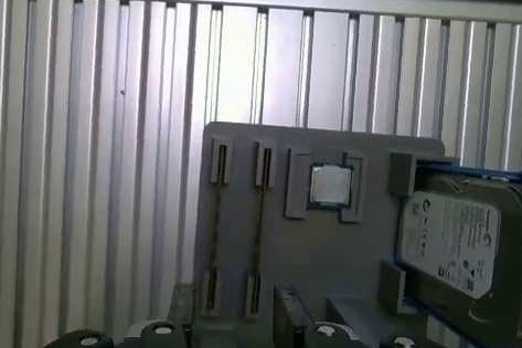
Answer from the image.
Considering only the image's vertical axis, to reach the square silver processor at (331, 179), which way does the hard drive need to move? Up
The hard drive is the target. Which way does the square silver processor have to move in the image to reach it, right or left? Right
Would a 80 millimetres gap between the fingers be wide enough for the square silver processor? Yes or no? Yes
